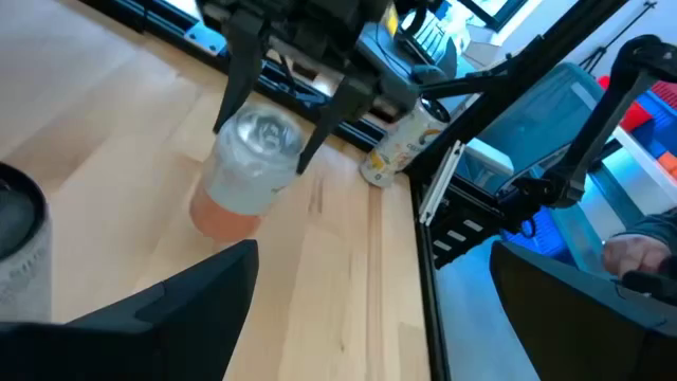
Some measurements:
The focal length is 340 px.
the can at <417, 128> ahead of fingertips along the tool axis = 0.383 m
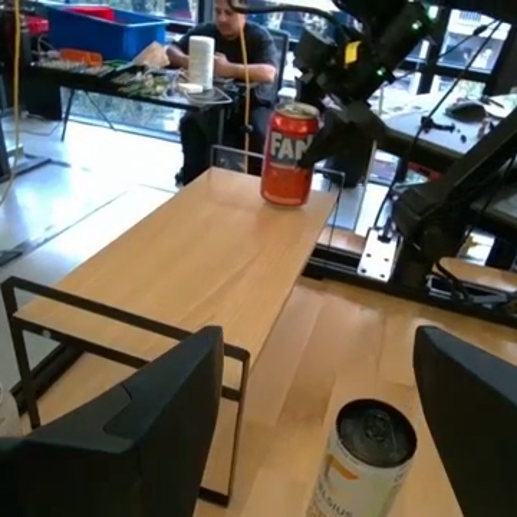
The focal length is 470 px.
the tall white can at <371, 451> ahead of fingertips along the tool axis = 0.139 m
